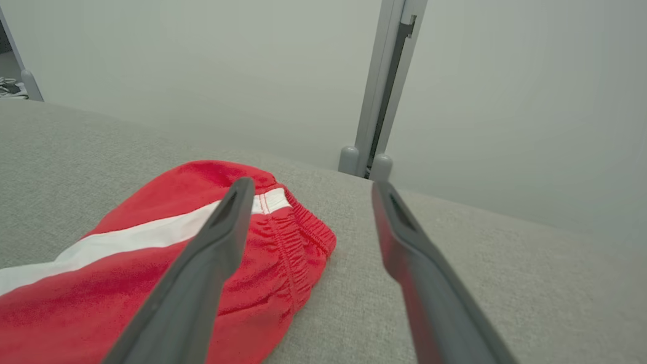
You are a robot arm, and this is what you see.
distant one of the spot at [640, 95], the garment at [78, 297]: The spot at [640, 95]
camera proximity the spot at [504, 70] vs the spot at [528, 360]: The spot at [528, 360]
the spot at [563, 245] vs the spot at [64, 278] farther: The spot at [563, 245]
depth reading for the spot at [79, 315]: 15.3 cm
